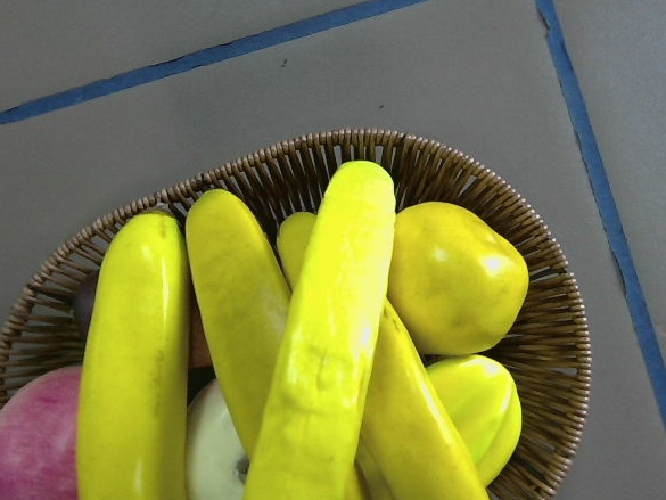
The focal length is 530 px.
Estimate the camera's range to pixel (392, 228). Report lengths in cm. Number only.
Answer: 22.1
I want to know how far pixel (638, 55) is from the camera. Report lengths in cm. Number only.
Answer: 30.4
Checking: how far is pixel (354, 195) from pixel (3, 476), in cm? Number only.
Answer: 19.6
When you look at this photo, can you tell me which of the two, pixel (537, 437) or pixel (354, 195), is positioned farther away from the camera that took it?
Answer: pixel (537, 437)
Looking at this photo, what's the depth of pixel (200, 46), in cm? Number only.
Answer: 32.2
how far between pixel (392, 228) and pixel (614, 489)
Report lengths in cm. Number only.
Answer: 21.2
